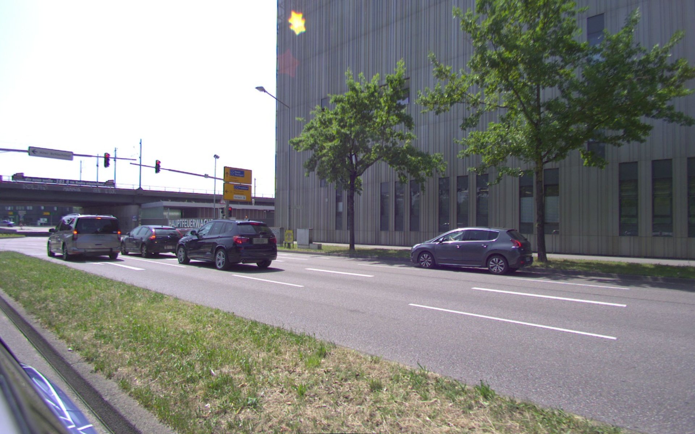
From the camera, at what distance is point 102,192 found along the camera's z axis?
2220 inches

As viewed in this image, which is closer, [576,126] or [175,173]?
[576,126]

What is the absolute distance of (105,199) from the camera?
2303 inches

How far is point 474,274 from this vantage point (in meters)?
12.1

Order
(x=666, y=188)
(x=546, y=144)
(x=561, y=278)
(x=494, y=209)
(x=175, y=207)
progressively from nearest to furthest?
1. (x=561, y=278)
2. (x=546, y=144)
3. (x=666, y=188)
4. (x=494, y=209)
5. (x=175, y=207)

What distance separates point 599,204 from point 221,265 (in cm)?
1896

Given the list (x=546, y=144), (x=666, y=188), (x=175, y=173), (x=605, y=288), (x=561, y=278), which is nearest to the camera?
(x=605, y=288)

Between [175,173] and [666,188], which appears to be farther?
[175,173]

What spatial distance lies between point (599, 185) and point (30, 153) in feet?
100

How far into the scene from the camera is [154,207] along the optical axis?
55.5 metres

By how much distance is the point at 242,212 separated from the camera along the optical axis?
64114mm

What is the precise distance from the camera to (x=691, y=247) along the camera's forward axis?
16614 millimetres

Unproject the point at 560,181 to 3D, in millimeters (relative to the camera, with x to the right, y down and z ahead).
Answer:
(12188, -1842, 20119)

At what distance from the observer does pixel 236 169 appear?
96.2 feet

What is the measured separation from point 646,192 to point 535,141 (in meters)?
7.88

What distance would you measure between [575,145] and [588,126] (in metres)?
1.22

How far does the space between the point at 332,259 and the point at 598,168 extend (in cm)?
1473

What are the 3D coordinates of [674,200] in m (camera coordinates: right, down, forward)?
(15.83, -0.72, 17.19)

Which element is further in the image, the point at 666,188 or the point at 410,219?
the point at 410,219

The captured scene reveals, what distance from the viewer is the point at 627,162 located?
18.2m

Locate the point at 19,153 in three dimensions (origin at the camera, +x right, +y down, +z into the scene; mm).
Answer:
(-17283, -3264, 19348)

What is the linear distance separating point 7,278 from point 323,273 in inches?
306

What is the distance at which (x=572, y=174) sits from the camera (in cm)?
1974
